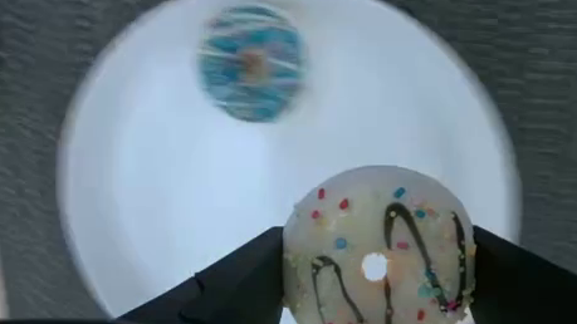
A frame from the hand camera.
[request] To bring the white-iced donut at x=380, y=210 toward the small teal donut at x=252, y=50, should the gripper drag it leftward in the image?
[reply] yes
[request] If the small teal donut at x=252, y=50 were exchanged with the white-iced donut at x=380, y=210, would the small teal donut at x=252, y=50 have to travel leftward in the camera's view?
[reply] no
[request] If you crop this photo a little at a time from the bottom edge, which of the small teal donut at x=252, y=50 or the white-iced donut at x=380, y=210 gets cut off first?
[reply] the white-iced donut
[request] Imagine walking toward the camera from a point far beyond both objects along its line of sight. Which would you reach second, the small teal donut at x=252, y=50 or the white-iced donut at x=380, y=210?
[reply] the white-iced donut
